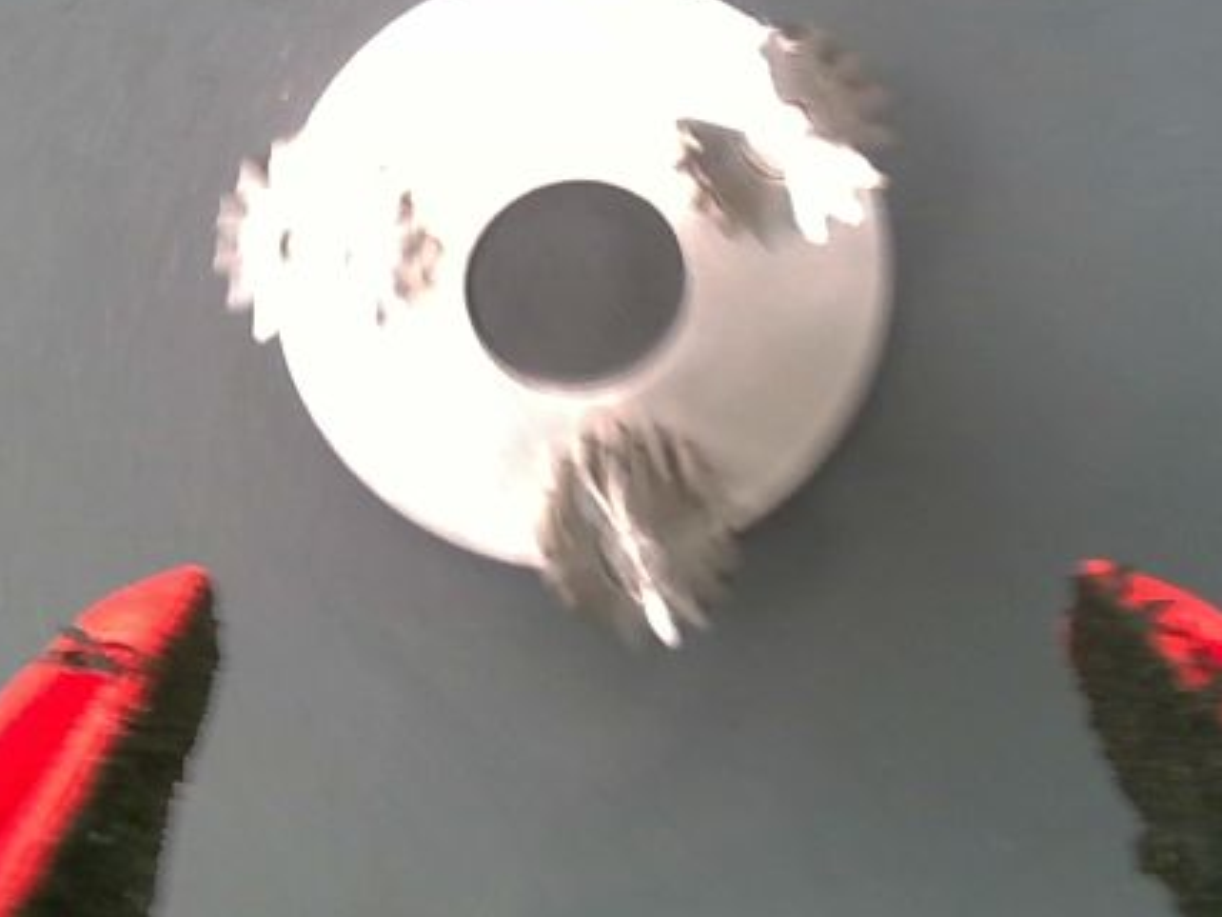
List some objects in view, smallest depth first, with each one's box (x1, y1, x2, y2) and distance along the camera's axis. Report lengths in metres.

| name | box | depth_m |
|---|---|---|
| small metal gear | [540, 417, 737, 646] | 0.235 |
| small metal gear | [680, 29, 888, 246] | 0.237 |

